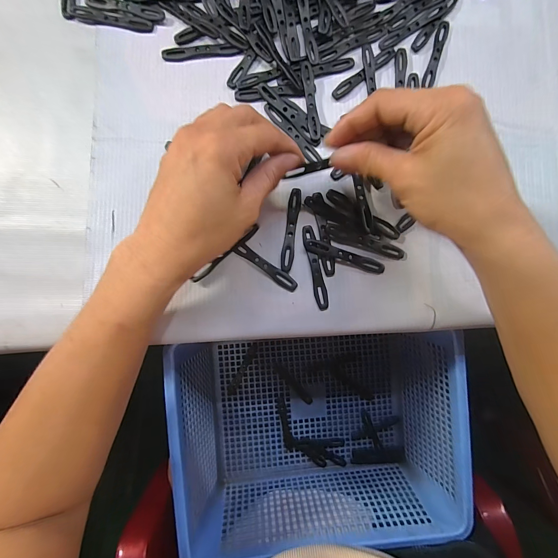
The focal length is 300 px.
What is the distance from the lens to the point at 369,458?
40.7cm

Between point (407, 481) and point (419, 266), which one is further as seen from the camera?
point (407, 481)

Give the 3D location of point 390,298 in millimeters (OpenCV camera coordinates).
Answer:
(93, 16, 249)

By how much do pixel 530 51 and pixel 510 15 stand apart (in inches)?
1.47

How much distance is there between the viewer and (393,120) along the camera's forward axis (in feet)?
0.568

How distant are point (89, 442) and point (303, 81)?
316mm

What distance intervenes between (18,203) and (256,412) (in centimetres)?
33.7

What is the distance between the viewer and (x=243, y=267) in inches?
9.67

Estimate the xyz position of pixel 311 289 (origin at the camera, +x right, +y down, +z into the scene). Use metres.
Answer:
(0.027, 0.009, 0.246)

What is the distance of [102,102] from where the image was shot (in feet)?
0.828

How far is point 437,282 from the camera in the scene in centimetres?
25.1

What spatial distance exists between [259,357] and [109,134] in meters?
0.291

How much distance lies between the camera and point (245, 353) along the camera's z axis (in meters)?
0.394

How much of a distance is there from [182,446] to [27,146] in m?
0.305

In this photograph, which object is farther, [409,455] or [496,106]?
[409,455]

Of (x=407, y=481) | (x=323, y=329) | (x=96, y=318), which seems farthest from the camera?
(x=407, y=481)

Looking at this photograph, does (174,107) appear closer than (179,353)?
Yes

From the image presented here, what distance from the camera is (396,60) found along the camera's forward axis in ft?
0.854

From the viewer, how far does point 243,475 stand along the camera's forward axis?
0.395 metres

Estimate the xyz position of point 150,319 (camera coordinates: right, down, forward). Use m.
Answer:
(-0.080, 0.025, 0.187)

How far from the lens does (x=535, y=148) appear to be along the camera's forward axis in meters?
0.262

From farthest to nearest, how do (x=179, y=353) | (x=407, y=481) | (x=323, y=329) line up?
(x=407, y=481)
(x=179, y=353)
(x=323, y=329)

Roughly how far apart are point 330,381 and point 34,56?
45.3 cm
